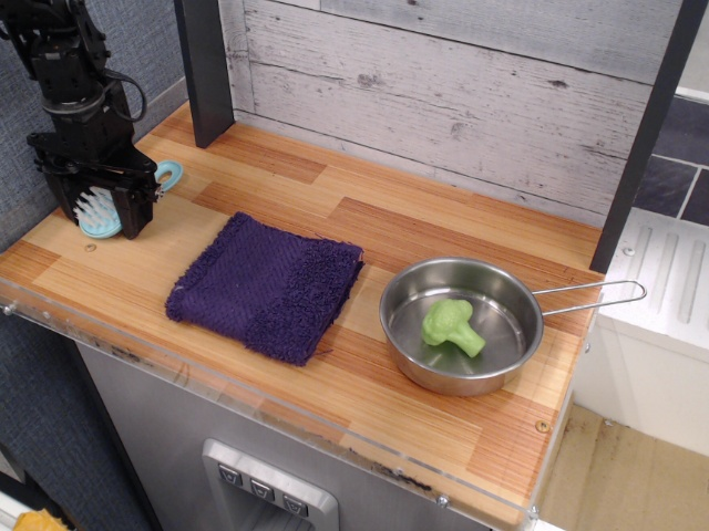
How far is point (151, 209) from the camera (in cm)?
50.7
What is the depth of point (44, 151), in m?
0.478
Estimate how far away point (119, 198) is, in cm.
47.3
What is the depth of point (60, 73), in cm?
41.9
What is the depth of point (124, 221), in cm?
49.0
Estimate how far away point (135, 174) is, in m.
0.474
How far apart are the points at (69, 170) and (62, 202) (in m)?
0.028
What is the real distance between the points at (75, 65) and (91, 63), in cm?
1.0
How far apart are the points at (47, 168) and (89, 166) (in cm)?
4.1
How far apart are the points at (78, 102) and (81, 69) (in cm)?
2.3
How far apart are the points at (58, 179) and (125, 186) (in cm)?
5.6
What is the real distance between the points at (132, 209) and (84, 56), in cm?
10.7
